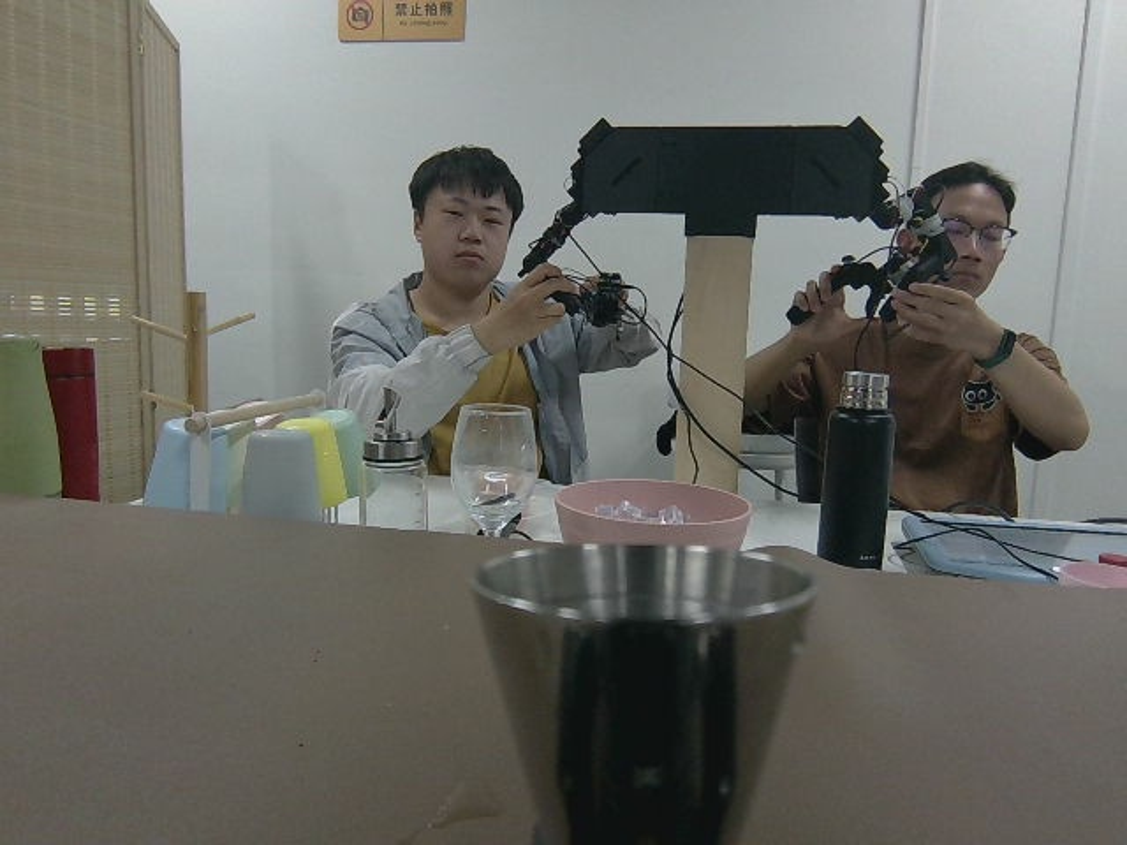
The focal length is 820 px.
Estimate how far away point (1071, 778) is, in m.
0.33
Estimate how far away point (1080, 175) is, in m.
2.26
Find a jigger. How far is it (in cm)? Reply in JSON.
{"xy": [643, 655], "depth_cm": 20.3}
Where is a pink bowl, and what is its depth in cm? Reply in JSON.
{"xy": [726, 523], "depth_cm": 74.5}
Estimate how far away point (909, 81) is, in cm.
230.3
